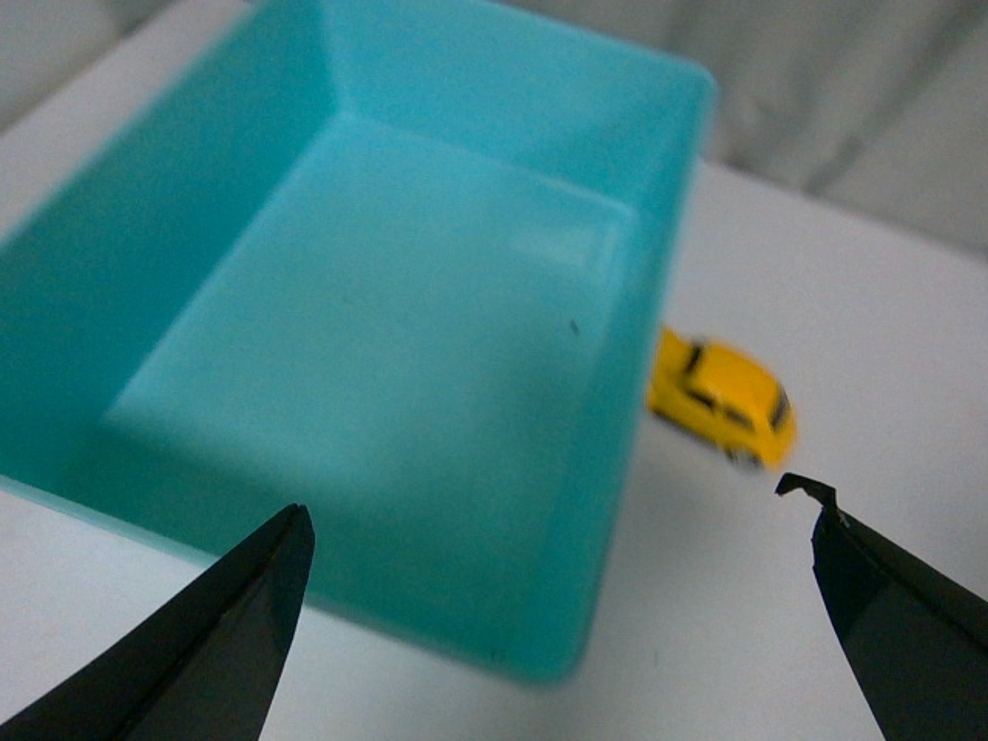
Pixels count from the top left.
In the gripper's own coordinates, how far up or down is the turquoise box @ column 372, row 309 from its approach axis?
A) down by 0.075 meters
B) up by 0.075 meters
A
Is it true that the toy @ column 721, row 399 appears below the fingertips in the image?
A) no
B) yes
A
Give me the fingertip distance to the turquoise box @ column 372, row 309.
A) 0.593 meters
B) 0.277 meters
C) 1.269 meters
B
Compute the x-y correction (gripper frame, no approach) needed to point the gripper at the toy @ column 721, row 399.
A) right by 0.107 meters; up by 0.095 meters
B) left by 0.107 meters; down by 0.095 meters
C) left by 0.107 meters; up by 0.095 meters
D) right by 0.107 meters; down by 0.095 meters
D
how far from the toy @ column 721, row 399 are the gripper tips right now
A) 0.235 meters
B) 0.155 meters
A
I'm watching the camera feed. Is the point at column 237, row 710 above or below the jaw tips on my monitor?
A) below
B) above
A
